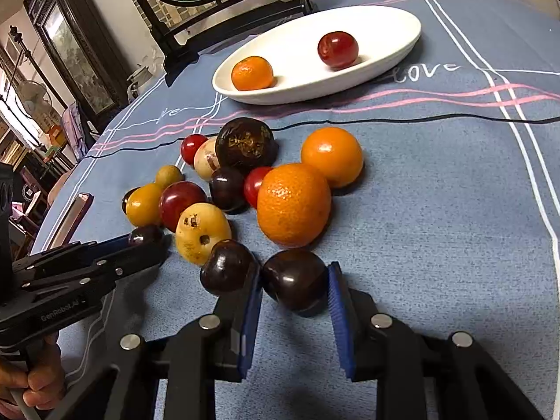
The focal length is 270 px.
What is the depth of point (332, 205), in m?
0.160
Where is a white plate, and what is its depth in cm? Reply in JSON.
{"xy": [386, 32], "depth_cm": 27.0}
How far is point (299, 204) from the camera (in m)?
0.127
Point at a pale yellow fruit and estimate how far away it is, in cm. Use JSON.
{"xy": [203, 225], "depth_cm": 15.1}
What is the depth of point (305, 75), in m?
0.275
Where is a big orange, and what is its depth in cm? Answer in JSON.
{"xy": [252, 72], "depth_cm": 25.7}
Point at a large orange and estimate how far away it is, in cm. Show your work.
Location: (293, 193)
Endpoints: (257, 202), (330, 207)
Apparent size = sqrt((330 - 257)^2 + (207 - 202)^2) = 73 px
Physical size ≈ 3.7 cm
Distance from the camera = focal length * physical size / apparent size = 270 * 3.7 / 73 = 13.7 cm
